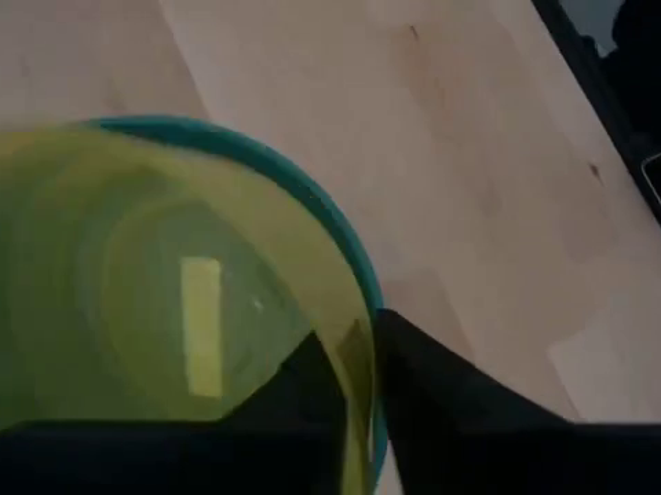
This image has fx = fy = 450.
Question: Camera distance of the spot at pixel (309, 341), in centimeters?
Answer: Roughly 8 cm from the viewpoint.

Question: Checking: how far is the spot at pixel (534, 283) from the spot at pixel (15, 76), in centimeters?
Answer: My estimate is 34 cm.

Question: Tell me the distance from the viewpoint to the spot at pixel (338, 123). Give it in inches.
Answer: Somewhere near 11 in.

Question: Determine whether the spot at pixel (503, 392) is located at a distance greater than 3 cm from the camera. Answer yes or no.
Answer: Yes

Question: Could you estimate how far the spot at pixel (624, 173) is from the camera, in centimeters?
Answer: The spot at pixel (624, 173) sits about 30 cm away.

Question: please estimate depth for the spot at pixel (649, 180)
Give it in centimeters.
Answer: Close to 29 cm.

